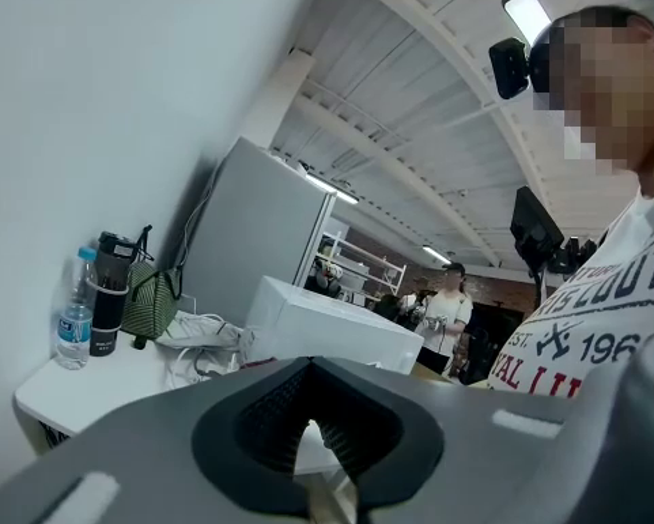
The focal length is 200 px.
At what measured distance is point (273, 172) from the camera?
2.737 ft

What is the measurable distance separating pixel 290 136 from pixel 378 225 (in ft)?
8.61

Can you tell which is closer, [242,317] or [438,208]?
[242,317]

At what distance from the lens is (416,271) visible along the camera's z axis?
4.47 m

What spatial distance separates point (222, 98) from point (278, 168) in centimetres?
37.5

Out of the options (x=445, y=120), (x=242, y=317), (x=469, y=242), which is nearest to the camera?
(x=242, y=317)

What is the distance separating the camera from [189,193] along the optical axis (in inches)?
30.74

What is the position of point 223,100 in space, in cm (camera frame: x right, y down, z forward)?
(-40.6, -66.5, 64.4)

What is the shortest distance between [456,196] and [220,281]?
11.224 ft

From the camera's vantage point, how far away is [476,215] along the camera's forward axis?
10.249 feet

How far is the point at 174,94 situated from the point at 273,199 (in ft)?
1.84

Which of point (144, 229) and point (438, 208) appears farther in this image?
point (438, 208)

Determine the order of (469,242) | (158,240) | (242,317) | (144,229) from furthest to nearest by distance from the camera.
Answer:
(469,242), (242,317), (158,240), (144,229)

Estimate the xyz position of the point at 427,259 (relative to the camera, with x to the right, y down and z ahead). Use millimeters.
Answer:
(2265, -61, 4436)

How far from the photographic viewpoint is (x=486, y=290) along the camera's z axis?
3790 mm

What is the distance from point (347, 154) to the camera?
291.6 centimetres

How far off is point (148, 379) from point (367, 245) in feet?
15.17

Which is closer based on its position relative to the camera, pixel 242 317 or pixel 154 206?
pixel 154 206

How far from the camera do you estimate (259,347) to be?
16.76 inches

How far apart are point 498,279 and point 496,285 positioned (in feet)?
0.40

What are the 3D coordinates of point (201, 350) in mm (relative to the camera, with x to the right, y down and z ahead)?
(-334, 242, 470)

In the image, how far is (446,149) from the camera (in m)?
2.08

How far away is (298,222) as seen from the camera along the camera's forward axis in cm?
95.1
